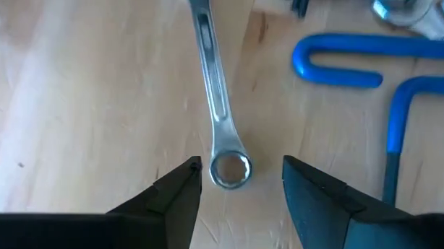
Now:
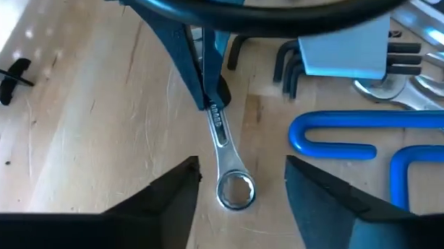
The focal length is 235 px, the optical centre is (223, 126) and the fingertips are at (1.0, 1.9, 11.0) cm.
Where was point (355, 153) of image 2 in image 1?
[359, 80]
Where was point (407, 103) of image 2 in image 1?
[425, 32]
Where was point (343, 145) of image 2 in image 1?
[349, 70]
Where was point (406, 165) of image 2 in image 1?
[410, 96]
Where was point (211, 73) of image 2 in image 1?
out of view
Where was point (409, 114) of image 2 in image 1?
[425, 44]
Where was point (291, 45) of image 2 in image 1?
out of view
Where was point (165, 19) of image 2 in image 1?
out of view
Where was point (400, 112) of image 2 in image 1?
[416, 40]
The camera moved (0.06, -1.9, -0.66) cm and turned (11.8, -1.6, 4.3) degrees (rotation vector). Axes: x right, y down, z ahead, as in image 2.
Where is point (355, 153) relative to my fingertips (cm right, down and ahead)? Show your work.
In image 1: (359, 80)
Lens distortion: small
Without the rotation = (359, 80) rotated by (-11.8, 1.6, -4.3) degrees = (363, 118)
Parallax in y = 118 - 153 = -35 px
Pixels from centre = 118 - 126 = -8 px
Depth = (focal length * move down - pixels from centre * move ahead) / parallax = (235 * (-1.9) - (-8) * (-0.66)) / (-35) = (-446.5 - 5.28) / (-35) = -451.78 / (-35) = 12.9 cm
Right of the camera = (x - centre x) * depth / focal length = (355 - 223) * 12.9 / 235 = 7.2 cm
Down from the camera = (y - centre y) * depth / focal length = (153 - 126) * 12.9 / 235 = 1.5 cm
Offset = (right, down, depth) - fingertips = (7.2, 1.5, 12.9) - (1.0, 1.9, 11.0) = (6.2, -0.4, 1.9) cm
Between the fingers? no
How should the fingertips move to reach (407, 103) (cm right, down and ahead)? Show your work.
In image 1: (425, 32)
Lens distortion: small
Without the rotation = (425, 32) rotated by (-11.8, 1.6, -4.3) degrees = (417, 69)
Parallax in y = 69 - 103 = -34 px
Pixels from centre = 69 - 126 = -57 px
Depth = (focal length * move down - pixels from centre * move ahead) / parallax = (235 * (-1.9) - (-57) * (-0.66)) / (-34) = (-446.5 - 37.62) / (-34) = -484.12 / (-34) = 14.2 cm
Right of the camera: about 11.3 cm
Down from the camera: about -1.4 cm
Offset = (right, down, depth) - fingertips = (11.3, -1.4, 14.2) - (1.0, 1.9, 11.0) = (10.3, -3.3, 3.2) cm
Between the fingers? no
